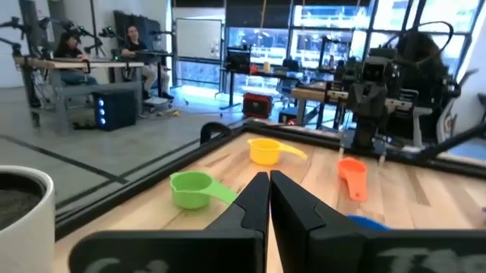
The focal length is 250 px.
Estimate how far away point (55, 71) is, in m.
3.10
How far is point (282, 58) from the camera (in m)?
4.55
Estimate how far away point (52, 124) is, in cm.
354.7
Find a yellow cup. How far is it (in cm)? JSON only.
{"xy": [266, 147], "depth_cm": 63.0}
